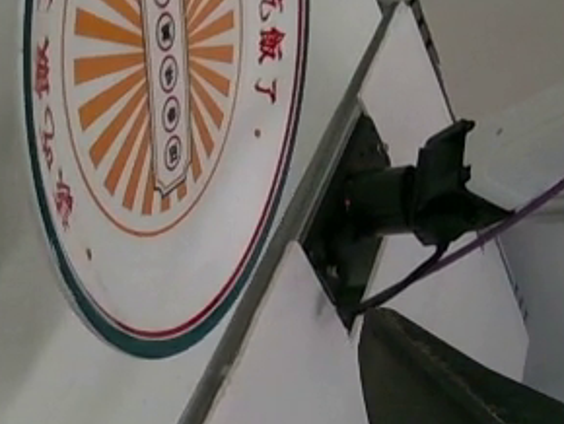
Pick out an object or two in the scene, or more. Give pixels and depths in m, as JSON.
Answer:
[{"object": "sunburst plate", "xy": [160, 57], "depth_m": 0.225}]

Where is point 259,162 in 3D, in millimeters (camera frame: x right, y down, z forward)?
(-9, -18, 286)

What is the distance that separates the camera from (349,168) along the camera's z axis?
73.1 centimetres

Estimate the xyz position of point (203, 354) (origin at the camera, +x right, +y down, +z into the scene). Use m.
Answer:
(-0.055, 0.100, 0.527)

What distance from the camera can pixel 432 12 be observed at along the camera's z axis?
91.4cm

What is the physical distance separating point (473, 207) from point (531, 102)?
97 millimetres

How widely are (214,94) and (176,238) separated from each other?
0.175 feet

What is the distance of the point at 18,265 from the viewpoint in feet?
1.296

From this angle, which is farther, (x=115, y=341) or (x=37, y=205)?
(x=115, y=341)

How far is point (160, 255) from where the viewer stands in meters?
0.230

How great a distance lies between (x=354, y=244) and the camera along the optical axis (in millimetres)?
723

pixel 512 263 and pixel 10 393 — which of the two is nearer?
pixel 10 393

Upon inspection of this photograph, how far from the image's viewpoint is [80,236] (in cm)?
18.5

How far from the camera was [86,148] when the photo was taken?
191 millimetres

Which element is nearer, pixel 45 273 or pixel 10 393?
pixel 10 393

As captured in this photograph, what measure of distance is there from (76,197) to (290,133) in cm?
12.8

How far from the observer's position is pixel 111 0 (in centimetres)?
19.7
